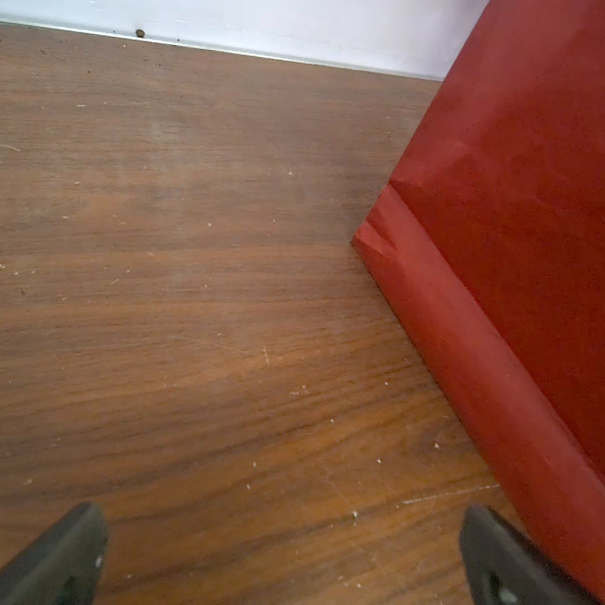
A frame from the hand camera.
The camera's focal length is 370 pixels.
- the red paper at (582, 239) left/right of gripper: Right.
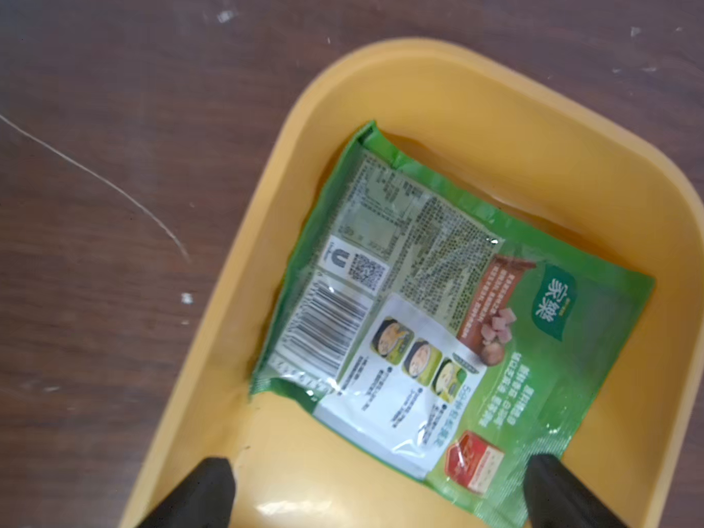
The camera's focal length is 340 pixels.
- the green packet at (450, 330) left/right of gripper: Right.
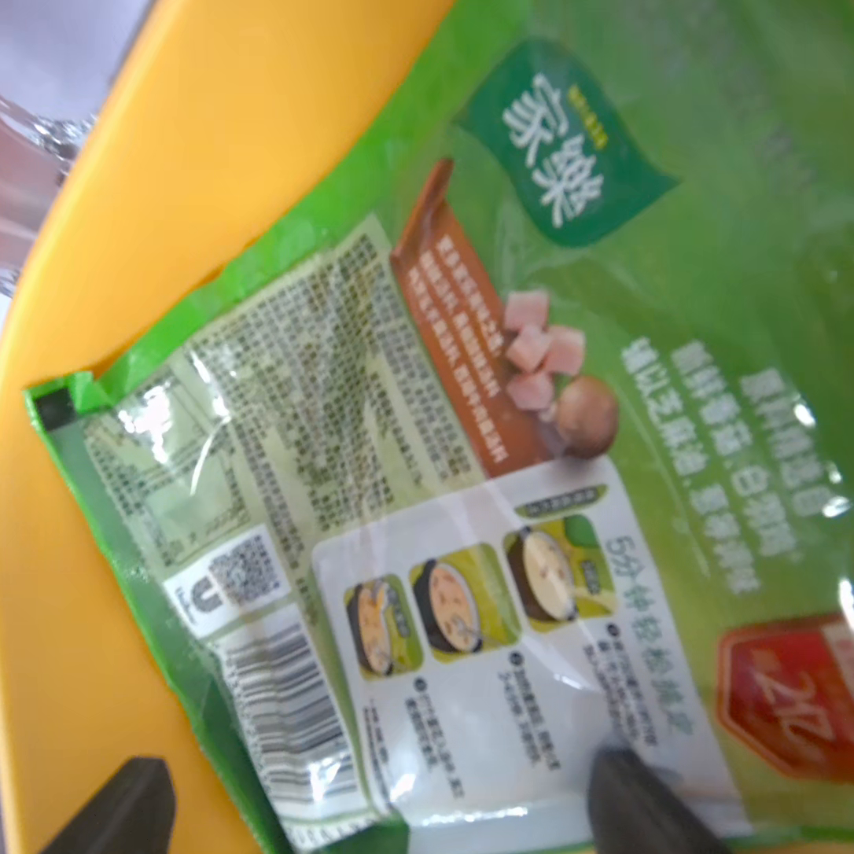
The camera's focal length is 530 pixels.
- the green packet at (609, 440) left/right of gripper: Right.
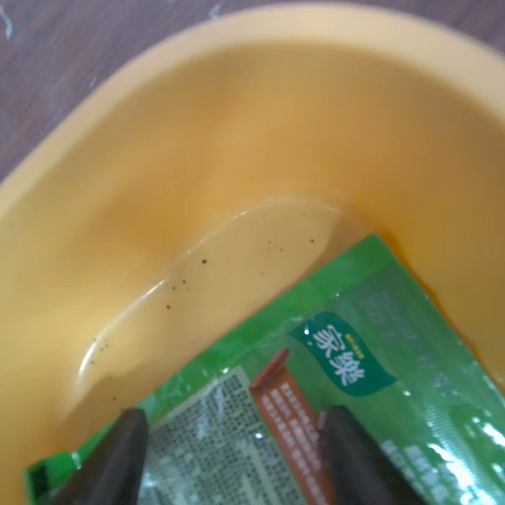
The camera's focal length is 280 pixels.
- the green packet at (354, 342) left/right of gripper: Right.
